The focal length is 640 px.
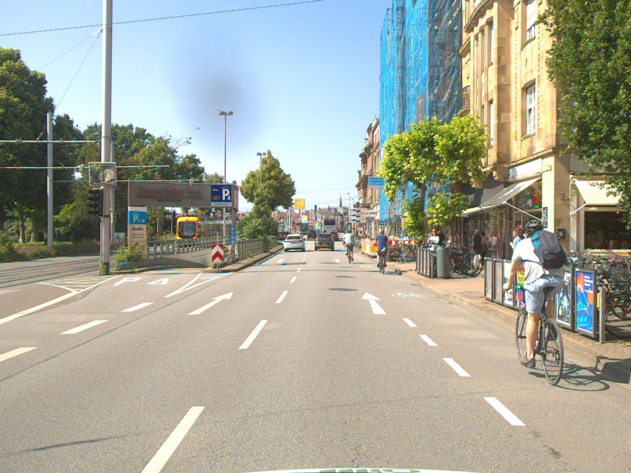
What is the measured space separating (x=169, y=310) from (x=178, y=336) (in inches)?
151

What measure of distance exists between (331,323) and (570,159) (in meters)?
14.8

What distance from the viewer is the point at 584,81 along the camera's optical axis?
1919 centimetres

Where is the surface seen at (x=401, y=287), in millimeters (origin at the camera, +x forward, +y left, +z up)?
(19307, -2629, -1488)

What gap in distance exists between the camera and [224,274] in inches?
1006

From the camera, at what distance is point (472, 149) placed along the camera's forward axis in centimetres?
2387

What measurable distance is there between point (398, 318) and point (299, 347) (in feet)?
12.1

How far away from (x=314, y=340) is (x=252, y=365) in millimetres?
1916

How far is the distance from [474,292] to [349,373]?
9.94m

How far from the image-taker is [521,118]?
87.4ft

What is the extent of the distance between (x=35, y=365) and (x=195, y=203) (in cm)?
2515

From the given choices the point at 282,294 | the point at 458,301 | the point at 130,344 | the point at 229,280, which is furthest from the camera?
the point at 229,280

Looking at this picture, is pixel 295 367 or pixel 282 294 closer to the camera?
pixel 295 367

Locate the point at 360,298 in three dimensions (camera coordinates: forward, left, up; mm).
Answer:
(15771, -1114, -1464)

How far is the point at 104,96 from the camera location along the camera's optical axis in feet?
86.7

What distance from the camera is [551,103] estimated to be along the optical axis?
22.7 metres

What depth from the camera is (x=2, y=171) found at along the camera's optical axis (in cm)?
4758

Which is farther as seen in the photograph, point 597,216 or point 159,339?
point 597,216

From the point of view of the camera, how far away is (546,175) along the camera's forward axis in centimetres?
2325

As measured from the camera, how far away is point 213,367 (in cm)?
758

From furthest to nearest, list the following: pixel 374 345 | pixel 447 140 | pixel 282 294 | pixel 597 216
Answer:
pixel 597 216, pixel 447 140, pixel 282 294, pixel 374 345

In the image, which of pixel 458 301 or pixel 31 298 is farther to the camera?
pixel 31 298

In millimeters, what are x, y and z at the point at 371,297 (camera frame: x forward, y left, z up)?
(15939, -1399, -1467)
